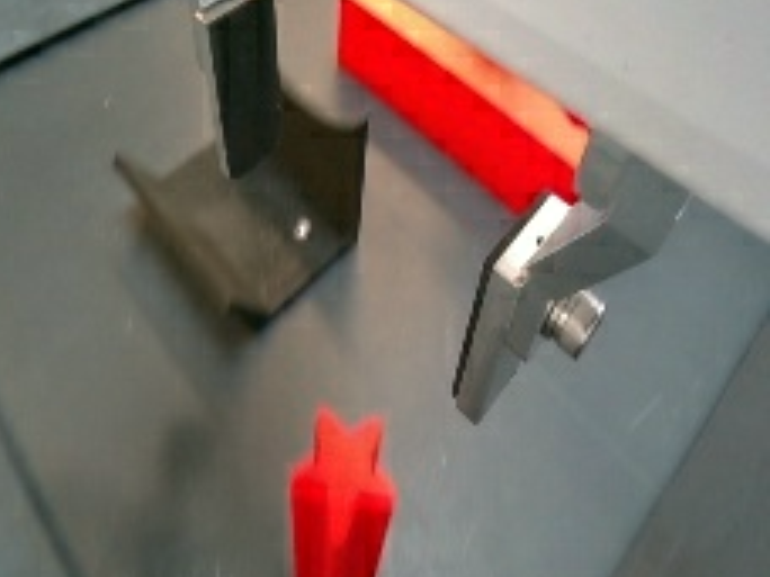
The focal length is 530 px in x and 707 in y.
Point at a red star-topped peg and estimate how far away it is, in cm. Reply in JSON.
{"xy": [342, 504], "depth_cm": 17.1}
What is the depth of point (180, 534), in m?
0.269
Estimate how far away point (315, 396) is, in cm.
30.5
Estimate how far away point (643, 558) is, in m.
0.255
